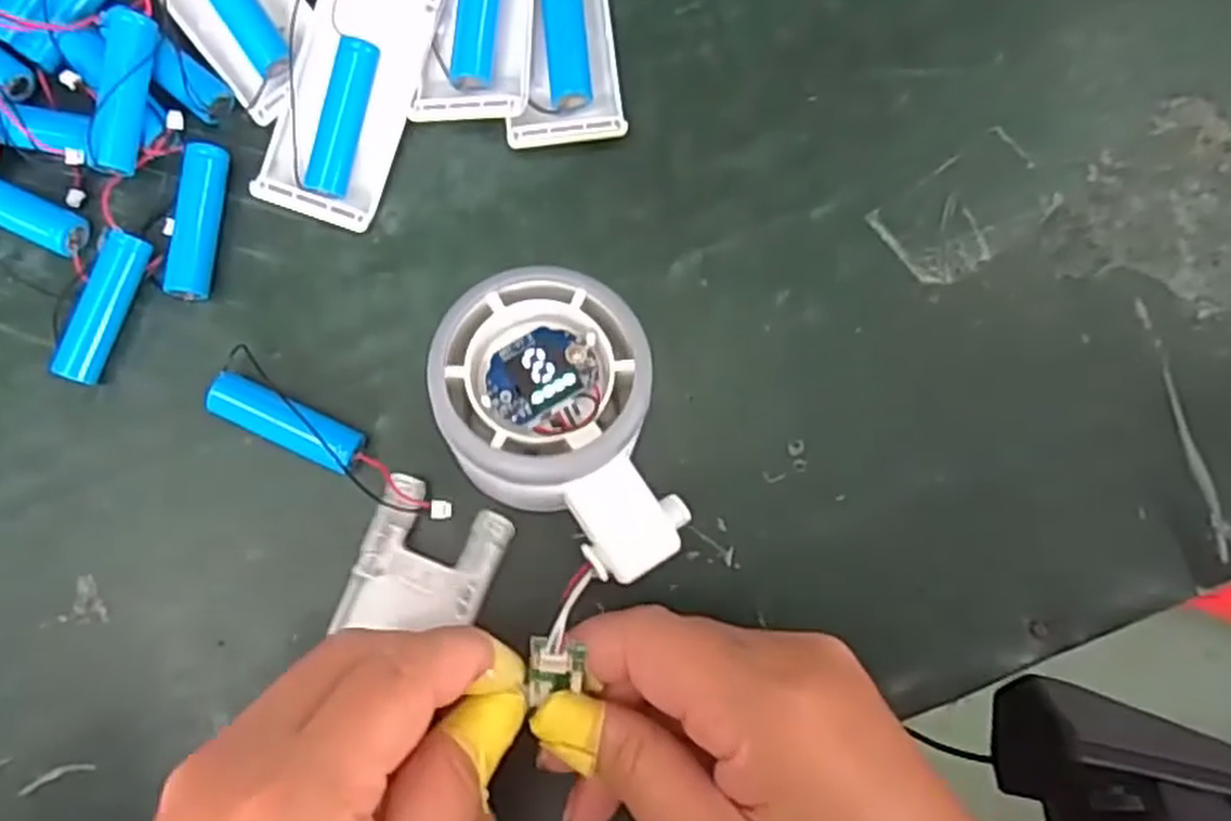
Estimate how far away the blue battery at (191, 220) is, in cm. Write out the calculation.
Opposite edges: (208, 142), (184, 298)
Actual span ~ 5.2 cm
Span in pixels = sqrt((208 - 184)**2 + (298 - 142)**2) = 158 px
Focal length ~ 850 px
Distance from the camera = focal length * actual span / span in pixels = 850 * 5.2 / 158 = 28.0 cm
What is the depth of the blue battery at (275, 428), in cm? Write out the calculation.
Opposite edges: (209, 387), (356, 455)
Actual span ~ 5.2 cm
Span in pixels = sqrt((356 - 209)**2 + (455 - 387)**2) = 162 px
Distance from the camera = focal length * actual span / span in pixels = 850 * 5.2 / 162 = 27.3 cm
